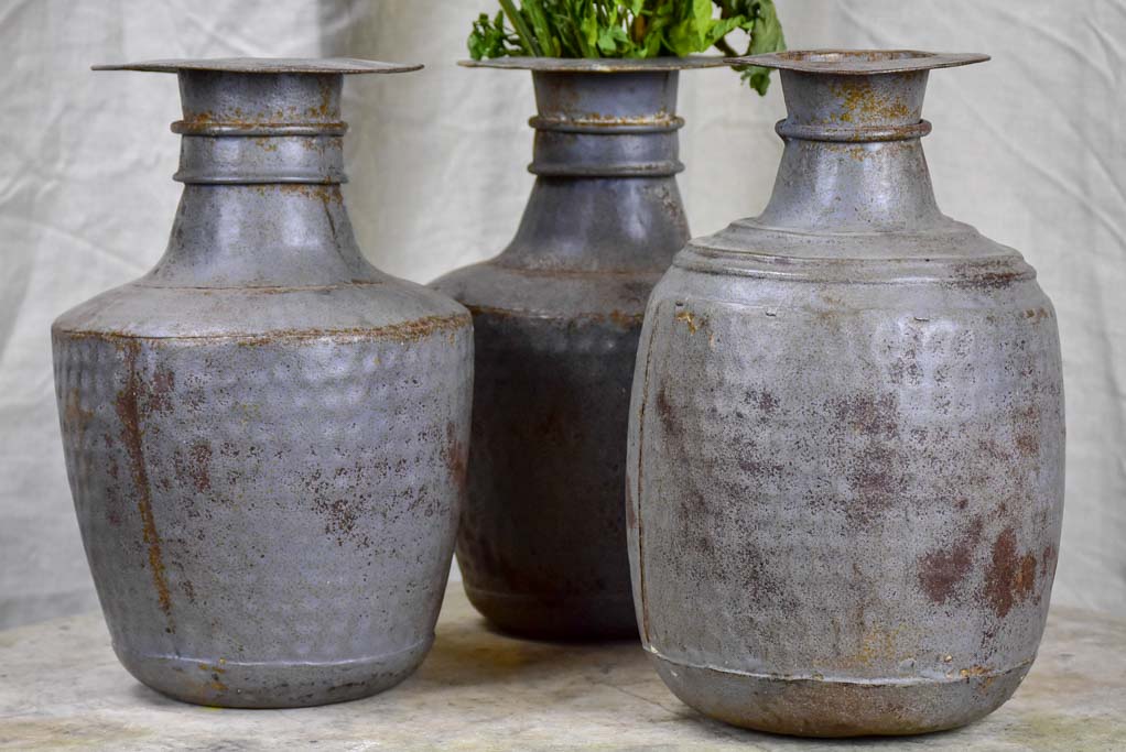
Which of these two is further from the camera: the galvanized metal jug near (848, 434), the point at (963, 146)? point at (963, 146)
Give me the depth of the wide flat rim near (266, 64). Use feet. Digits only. 6.8
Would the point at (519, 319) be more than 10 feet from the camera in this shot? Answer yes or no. no
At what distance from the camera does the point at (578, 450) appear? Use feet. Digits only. 7.4
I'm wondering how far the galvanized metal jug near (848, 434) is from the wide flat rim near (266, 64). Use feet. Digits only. 1.6
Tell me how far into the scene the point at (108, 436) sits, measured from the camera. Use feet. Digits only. 6.8
